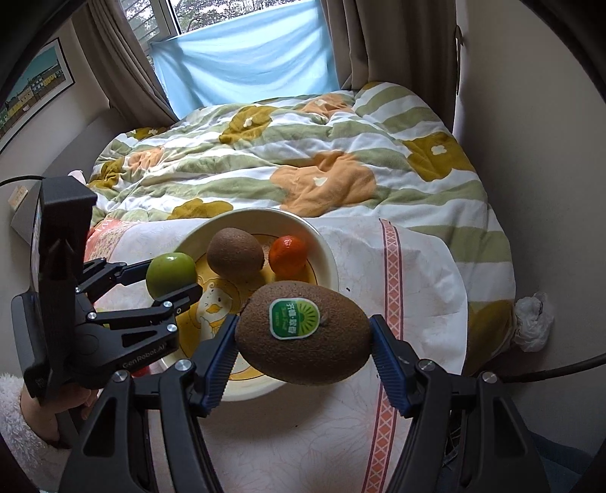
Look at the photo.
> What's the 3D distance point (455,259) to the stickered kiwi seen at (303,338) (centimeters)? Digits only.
41.1
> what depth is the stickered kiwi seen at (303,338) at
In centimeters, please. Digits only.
8.6
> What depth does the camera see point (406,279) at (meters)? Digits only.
0.208
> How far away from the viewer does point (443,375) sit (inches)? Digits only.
2.5
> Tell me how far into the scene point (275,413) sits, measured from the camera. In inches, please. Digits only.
6.6
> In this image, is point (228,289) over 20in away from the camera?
no
